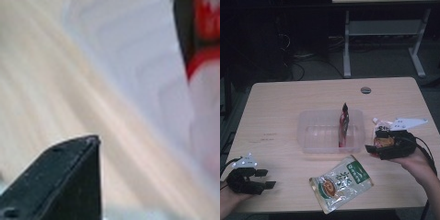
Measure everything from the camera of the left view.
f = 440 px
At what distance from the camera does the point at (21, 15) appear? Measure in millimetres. 433 millimetres
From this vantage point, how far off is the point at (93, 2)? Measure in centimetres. 28.7 centimetres
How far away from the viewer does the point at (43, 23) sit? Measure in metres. 0.413 metres
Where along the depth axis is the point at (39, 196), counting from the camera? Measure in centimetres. 7.3 centimetres
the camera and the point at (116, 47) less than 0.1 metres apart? Nope
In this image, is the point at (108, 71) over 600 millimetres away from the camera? Nope
